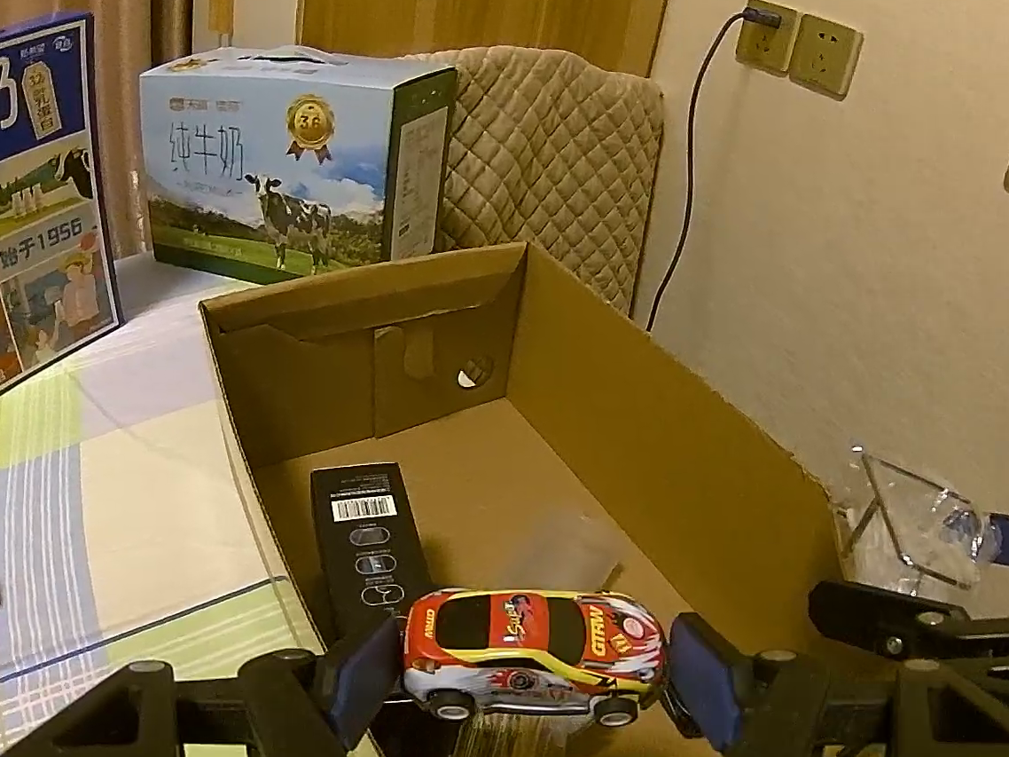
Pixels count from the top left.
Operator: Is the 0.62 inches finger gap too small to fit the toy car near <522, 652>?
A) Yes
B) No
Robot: A) Yes
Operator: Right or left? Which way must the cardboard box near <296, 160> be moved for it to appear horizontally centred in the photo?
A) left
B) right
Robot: B) right
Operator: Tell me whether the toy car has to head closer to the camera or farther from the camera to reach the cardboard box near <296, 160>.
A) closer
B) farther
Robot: B) farther
